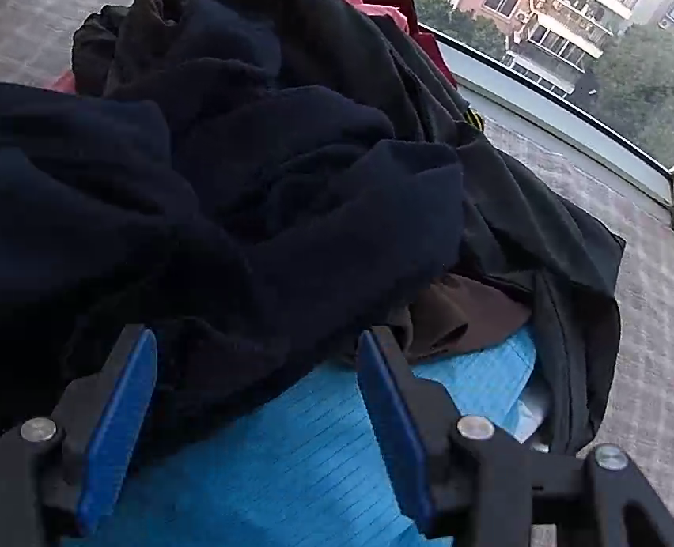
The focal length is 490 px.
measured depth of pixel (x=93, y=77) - 0.314m
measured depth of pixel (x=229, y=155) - 0.213m
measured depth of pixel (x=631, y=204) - 0.573m
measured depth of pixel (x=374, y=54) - 0.352m
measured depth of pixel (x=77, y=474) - 0.066m
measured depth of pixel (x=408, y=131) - 0.352m
